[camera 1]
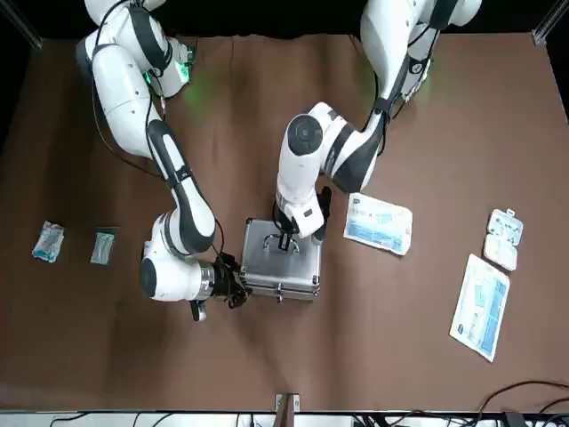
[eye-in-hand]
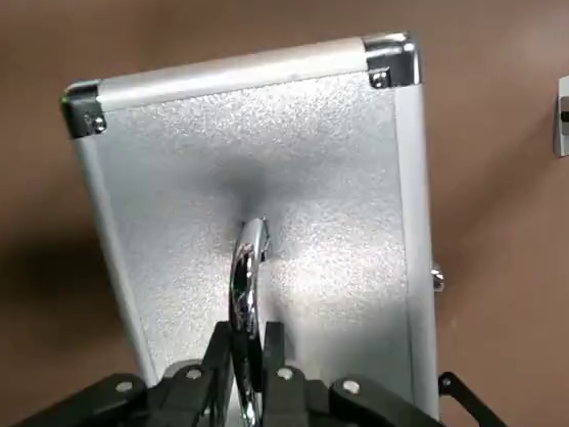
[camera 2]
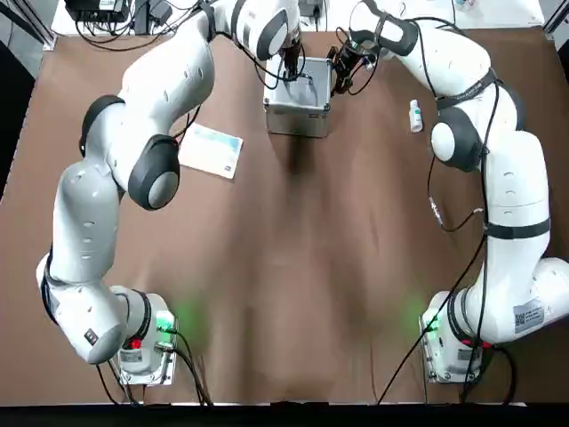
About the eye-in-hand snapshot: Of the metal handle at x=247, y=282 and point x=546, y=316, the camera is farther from point x=546, y=316.
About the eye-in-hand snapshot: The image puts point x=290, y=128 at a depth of 16cm.
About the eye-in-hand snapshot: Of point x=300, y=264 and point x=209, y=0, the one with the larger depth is point x=209, y=0.
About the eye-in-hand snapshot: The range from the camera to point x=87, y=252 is 34cm.
